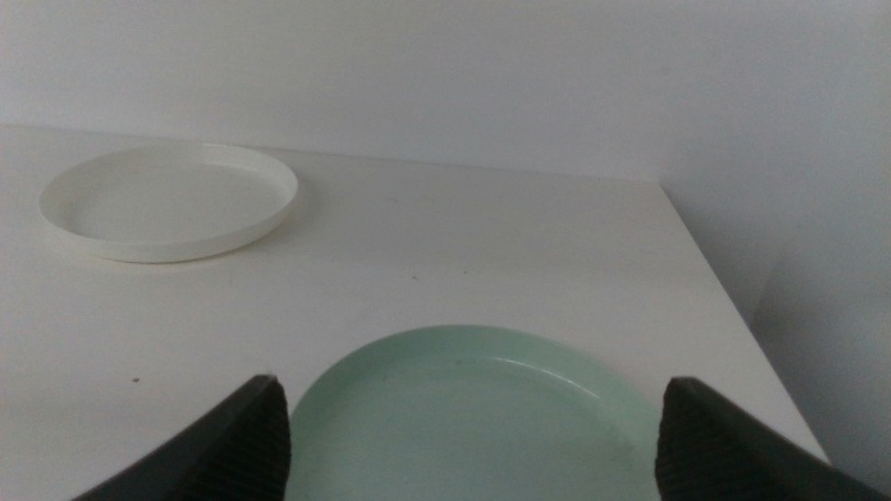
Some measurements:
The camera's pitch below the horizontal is 29°.
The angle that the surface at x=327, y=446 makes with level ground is 13°.
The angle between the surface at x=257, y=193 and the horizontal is 1°.
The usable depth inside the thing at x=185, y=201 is 0.7in.
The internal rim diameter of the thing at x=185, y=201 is 7.2in.
